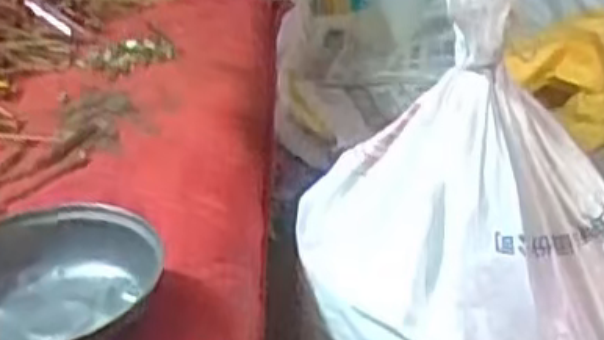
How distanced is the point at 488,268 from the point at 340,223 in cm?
15.3

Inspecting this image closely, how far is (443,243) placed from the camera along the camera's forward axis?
75.1cm

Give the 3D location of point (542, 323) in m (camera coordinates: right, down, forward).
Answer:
(0.193, 0.124, 0.769)

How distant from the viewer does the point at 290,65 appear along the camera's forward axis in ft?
7.428

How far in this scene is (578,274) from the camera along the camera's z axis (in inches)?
31.64

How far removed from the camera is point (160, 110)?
3.457ft

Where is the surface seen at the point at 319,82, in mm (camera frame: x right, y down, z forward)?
(42, -199, 2242)

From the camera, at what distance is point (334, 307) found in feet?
2.674

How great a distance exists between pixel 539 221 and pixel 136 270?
0.334 m

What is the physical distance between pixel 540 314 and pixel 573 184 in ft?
0.408

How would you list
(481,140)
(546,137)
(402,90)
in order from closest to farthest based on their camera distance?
(481,140) → (546,137) → (402,90)

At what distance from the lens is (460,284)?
0.749 meters

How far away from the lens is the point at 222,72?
1.144m

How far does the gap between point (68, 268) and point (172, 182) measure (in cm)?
18.0

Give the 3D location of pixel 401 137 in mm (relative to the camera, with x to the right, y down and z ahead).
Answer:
(83, -28, 813)

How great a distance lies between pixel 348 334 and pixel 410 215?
4.43 inches

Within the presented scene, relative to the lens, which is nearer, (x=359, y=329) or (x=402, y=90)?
(x=359, y=329)

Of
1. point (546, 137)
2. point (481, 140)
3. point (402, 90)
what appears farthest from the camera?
point (402, 90)

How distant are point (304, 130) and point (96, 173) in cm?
104.1

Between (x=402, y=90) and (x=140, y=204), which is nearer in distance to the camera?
(x=140, y=204)

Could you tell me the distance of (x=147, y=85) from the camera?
1108mm

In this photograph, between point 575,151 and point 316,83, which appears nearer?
point 575,151

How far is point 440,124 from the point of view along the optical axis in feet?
2.553
